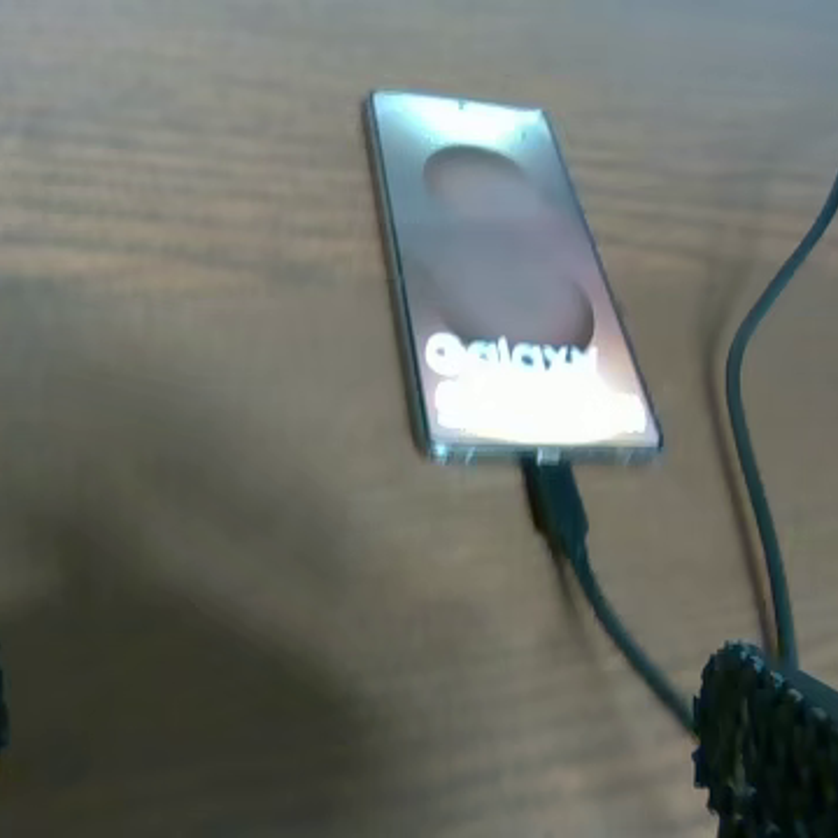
Still short of the phone located at (520, 361) after the jaws advance 0.076 m straight ahead? Reply YES or NO. Answer: YES
Left or right of the gripper: the phone located at (520, 361)? Answer: With the gripper as reference, the phone located at (520, 361) sits to the right.
